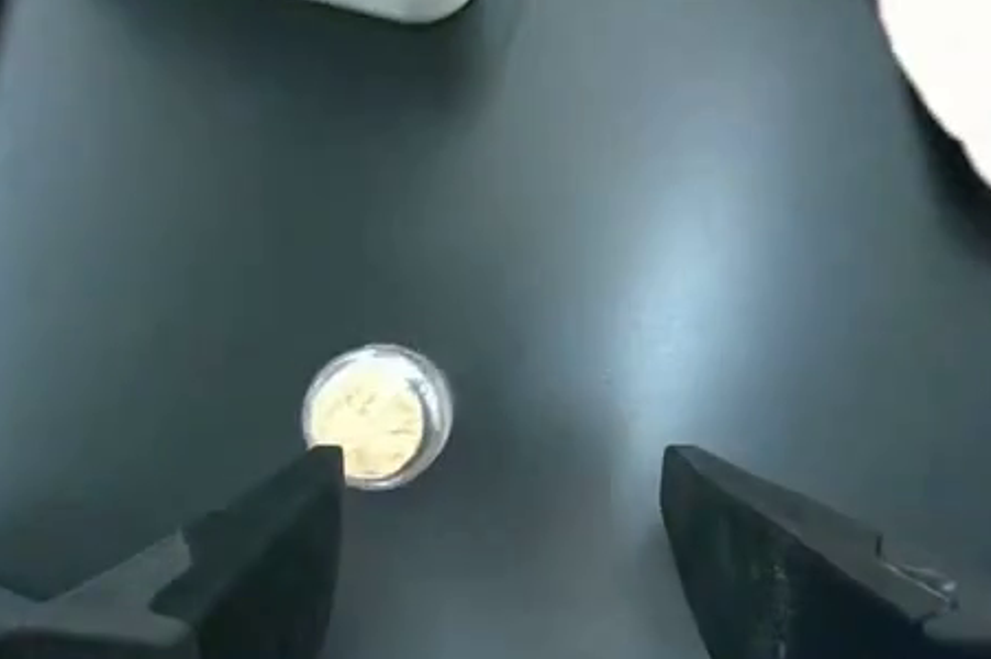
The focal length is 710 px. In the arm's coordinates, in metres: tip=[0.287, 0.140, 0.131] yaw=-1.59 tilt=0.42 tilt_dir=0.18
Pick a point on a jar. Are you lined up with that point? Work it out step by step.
Jar: at (376, 414)
Going straight down, the gripper lands at: (506, 428)
Offset right in the image ≈ -0.034 m
Offset up in the image ≈ 0.007 m
Image right, in the arm's axes = (cos(yaw), sin(yaw)) = (cos(-1.59), sin(-1.59)) = (-0.019, -1.000)
Image up, in the arm's axes = (-sin(yaw), cos(yaw)) = (1.000, -0.019)
Move = offset right × image right + offset up × image up = -0.034 × (-0.019, -1.000) + 0.007 × (1.000, -0.019) = (0.008, 0.034) m
Goal = tip + move = (0.287, 0.140) + (0.008, 0.034) = (0.295, 0.174) m
Distance to move = √(0.008² + 0.034²) = 0.035 m
Lined up (within 0.02 m)? 0.035 ≥ 0.02, so no
